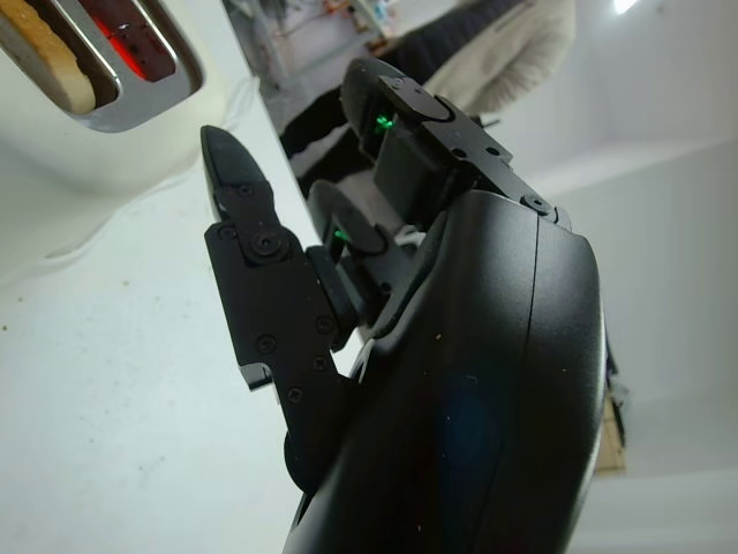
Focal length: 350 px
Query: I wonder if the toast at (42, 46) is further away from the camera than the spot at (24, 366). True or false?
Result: False
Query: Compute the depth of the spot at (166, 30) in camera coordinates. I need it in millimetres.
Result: 154 millimetres
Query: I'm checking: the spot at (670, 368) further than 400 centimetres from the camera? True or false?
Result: False
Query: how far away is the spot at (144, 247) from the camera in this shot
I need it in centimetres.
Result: 29.1 centimetres
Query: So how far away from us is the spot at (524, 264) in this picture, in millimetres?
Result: 67 millimetres
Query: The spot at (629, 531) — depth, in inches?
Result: 98.8 inches
